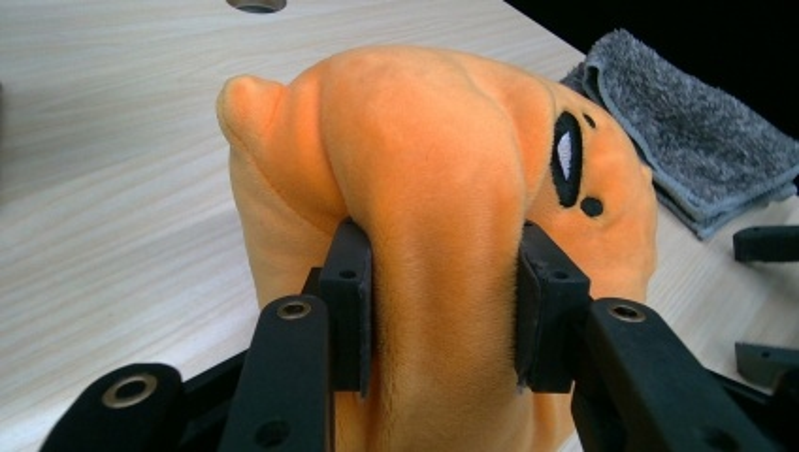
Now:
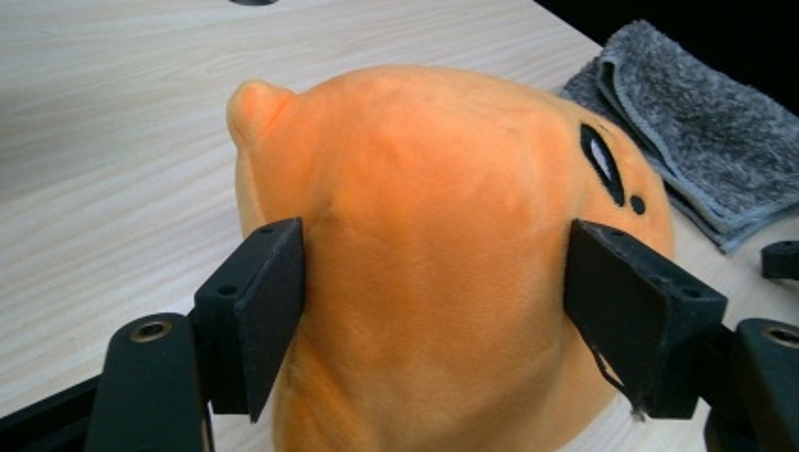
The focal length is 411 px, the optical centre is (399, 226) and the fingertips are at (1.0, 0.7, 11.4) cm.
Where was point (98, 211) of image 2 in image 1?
[124, 201]
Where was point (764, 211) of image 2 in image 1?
[734, 201]
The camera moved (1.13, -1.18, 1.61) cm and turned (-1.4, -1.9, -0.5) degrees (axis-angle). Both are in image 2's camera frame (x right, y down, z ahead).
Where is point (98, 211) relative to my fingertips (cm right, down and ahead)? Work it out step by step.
Same point in image 1: (124, 201)
Lens distortion: small
Corrected for the turn = (124, 201) rotated by (1.4, 1.9, 0.5) degrees = (143, 189)
Parallax in x = 143 − 98 = 45 px
Pixels from centre = 143 − 399 = -256 px
Depth = (focal length × move right − pixels from centre × move ahead) ÷ parallax = (411 × 1.13 − (-256) × 1.61) ÷ 45 = (464.43 − (-412.16)) ÷ 45 = 876.59 ÷ 45 = 19.5 cm
Right of the camera ≈ -14.5 cm
Down from the camera ≈ -0.7 cm
Offset = (right, down, depth) − fingertips = (-14.5, -0.7, 19.5) − (1.0, 0.7, 11.4) = (-15.5, -1.4, 8.1) cm
Between the fingers? no
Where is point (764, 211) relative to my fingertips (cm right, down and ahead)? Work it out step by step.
Same point in image 1: (734, 201)
Lens distortion: small
Corrected for the turn = (734, 201) rotated by (1.4, 1.9, 0.5) degrees = (758, 193)
Parallax in y = 193 − 211 = -18 px
Pixels from centre = 193 − 226 = -33 px
Depth = (focal length × move down − pixels from centre × move ahead) ÷ parallax = (411 × (-1.18) − (-33) × 1.61) ÷ (-18) = (-484.98 − (-53.13)) ÷ (-18) = -431.85 ÷ (-18) = 24.0 cm
Right of the camera ≈ 21.6 cm
Down from the camera ≈ -0.9 cm
Offset = (right, down, depth) − fingertips = (21.6, -0.9, 24.0) − (1.0, 0.7, 11.4) = (20.6, -1.6, 12.6) cm
Between the fingers? no
